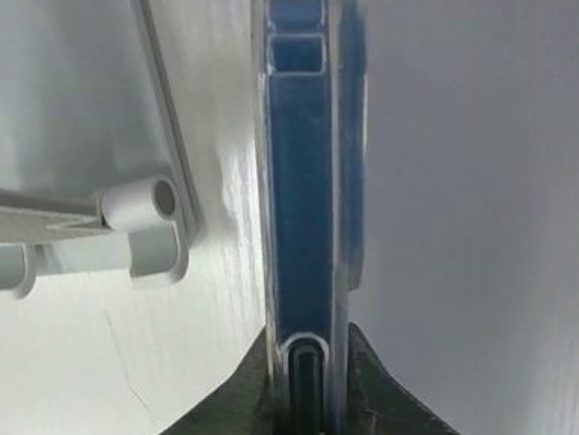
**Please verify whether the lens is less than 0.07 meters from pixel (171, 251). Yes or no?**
No.

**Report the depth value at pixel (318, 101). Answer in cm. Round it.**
Around 8 centimeters.

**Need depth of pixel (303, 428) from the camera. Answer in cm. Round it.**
Around 9 centimeters.

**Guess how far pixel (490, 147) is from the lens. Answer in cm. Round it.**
15 centimeters from the camera.

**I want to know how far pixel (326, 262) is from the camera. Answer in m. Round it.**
About 0.08 meters.

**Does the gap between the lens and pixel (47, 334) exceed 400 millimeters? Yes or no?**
No.

